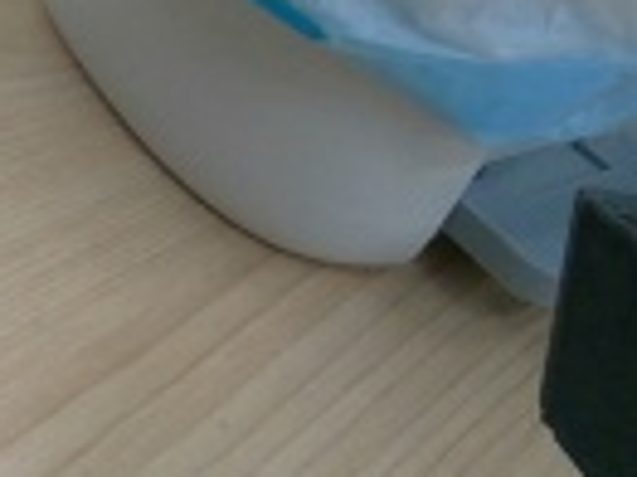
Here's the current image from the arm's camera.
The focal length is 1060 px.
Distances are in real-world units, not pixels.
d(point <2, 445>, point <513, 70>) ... 128mm
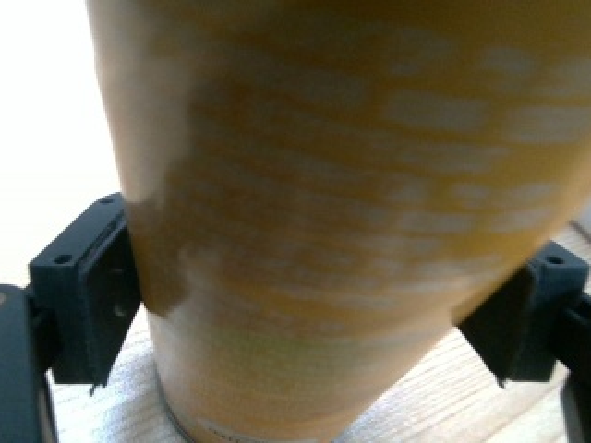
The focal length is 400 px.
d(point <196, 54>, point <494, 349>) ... 85mm
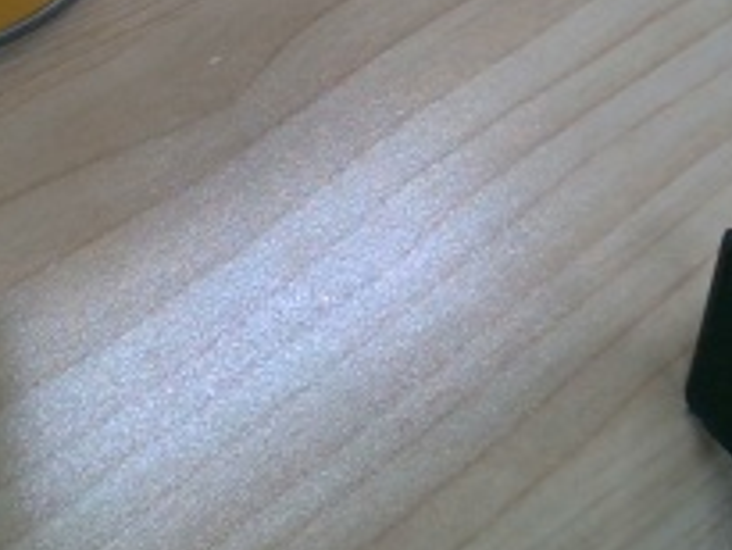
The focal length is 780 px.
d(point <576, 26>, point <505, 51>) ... 13mm
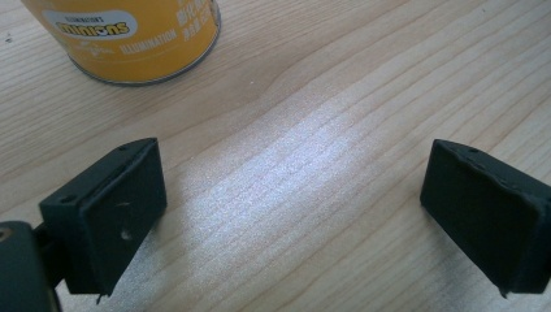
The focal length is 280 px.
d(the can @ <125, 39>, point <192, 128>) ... 37mm
